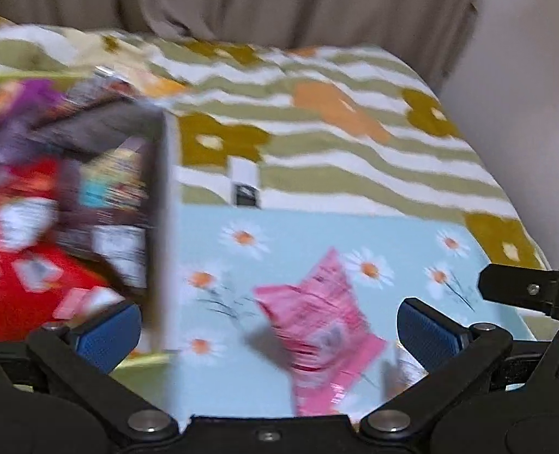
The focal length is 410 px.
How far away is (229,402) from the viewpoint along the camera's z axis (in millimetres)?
309

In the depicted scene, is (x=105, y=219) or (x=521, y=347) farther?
(x=105, y=219)

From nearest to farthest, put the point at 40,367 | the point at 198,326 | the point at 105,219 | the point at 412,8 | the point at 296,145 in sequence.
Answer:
1. the point at 40,367
2. the point at 105,219
3. the point at 198,326
4. the point at 296,145
5. the point at 412,8

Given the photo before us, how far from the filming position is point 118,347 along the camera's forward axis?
120 millimetres

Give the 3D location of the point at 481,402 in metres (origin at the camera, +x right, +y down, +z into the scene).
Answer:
(0.037, 0.033, 0.063)

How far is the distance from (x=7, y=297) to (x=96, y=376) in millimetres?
176

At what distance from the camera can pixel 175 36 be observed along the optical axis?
1.16 meters

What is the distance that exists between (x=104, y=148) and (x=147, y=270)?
0.10m

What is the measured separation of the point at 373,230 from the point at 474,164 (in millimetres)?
742

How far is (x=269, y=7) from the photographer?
1258 millimetres

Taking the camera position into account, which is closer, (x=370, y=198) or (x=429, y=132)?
(x=370, y=198)

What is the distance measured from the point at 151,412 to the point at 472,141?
1.53 m

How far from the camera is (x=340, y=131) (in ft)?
3.05

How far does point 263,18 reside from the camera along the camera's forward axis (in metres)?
1.28

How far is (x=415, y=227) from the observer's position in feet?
1.75

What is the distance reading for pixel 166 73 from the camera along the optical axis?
39.41 inches

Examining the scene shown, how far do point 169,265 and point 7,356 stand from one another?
6.36 inches

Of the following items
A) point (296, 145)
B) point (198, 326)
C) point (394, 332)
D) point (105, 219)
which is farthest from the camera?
point (296, 145)

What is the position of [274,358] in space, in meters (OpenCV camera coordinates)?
(-0.005, 0.117, 0.349)

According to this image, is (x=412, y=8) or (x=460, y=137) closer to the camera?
(x=460, y=137)

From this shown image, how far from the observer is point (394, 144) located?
1.03 m

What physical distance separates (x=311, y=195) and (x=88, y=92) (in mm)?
539

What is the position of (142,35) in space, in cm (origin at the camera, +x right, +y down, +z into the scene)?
(-44.4, -61.8, 115.8)
